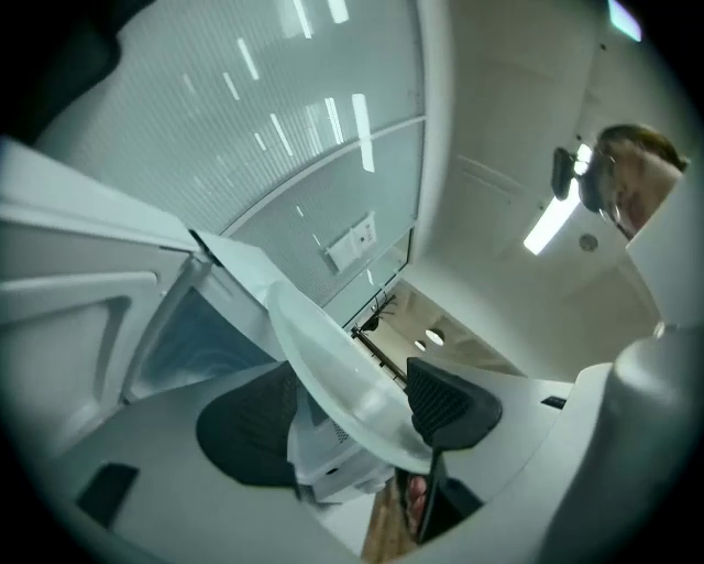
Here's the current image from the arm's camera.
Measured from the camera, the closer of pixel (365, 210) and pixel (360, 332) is pixel (365, 210).
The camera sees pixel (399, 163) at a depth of one hundred three centimetres.
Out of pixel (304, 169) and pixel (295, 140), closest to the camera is pixel (295, 140).
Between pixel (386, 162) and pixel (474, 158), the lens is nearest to pixel (386, 162).
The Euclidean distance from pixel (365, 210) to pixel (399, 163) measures forty-four centimetres.
